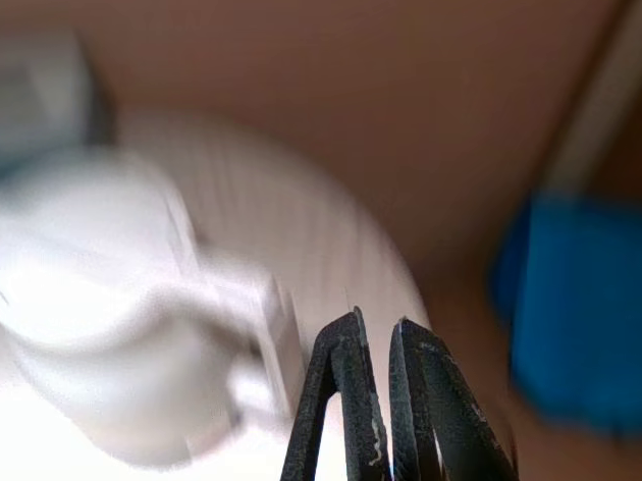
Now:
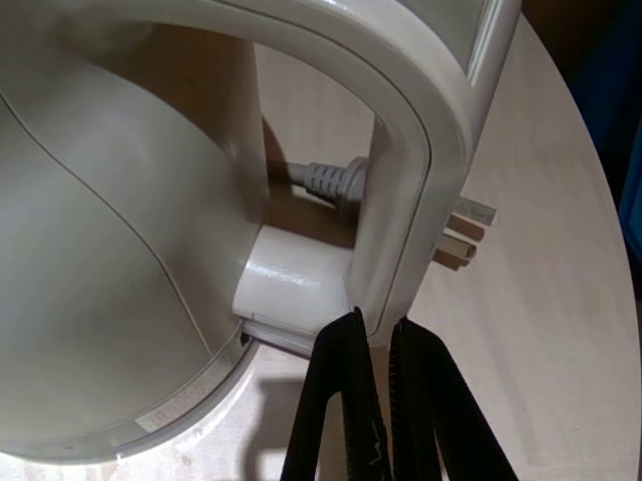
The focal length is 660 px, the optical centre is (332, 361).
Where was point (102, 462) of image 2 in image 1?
[164, 476]
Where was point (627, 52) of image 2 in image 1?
[513, 249]
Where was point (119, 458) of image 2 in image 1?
[173, 474]
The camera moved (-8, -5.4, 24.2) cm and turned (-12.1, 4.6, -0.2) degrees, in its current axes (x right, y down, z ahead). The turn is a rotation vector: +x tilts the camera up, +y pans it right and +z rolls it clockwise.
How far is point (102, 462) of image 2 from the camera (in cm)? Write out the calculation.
Same point in image 1: (164, 476)
Lens distortion: small
With the camera's turn undone = (164, 476) rotated by (12.1, -4.6, 0.2) degrees = (109, 336)
Disparity in y = 336 - 462 = -126 px
Pixels from centre = 336 - 361 = -25 px
Depth = (focal length · move down - pixels from centre · move ahead) / disparity = (660 · (-5.4) - (-25) · 24.2) / (-126) = (-3564 - (-605)) / (-126) = -2959 / (-126) = 23.5 cm
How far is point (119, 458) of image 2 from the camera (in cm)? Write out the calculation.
Same point in image 1: (173, 474)
Lens distortion: small
With the camera's turn undone = (173, 474) rotated by (12.1, -4.6, 0.2) degrees = (118, 334)
Disparity in y = 334 - 458 = -124 px
Pixels from centre = 334 - 361 = -27 px
Depth = (focal length · move down - pixels from centre · move ahead) / disparity = (660 · (-5.4) - (-27) · 24.2) / (-124) = (-3564 - (-653.4)) / (-124) = -2910.6 / (-124) = 23.5 cm
